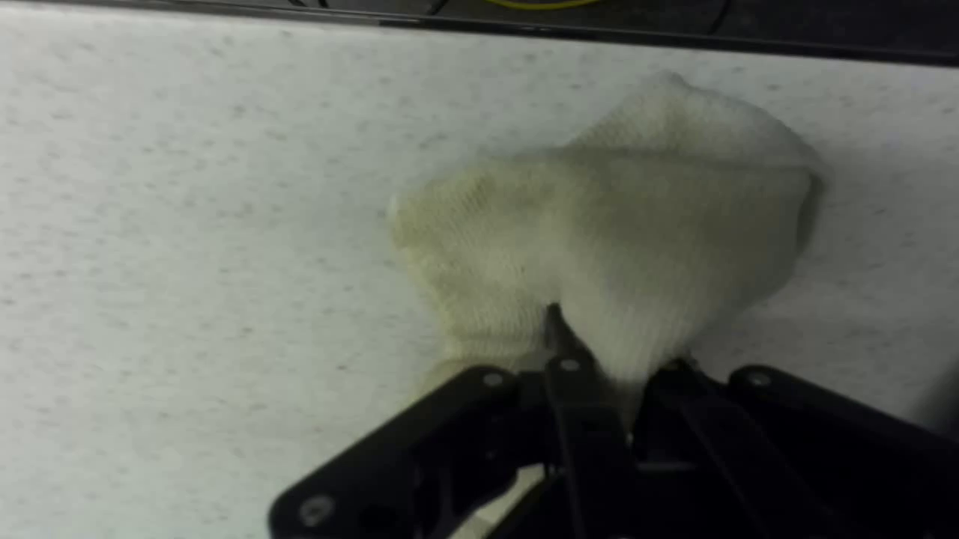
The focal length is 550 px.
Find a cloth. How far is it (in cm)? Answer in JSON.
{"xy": [637, 225], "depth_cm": 14.2}
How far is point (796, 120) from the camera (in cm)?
17.4
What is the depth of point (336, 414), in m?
0.20
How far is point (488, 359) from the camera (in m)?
0.17
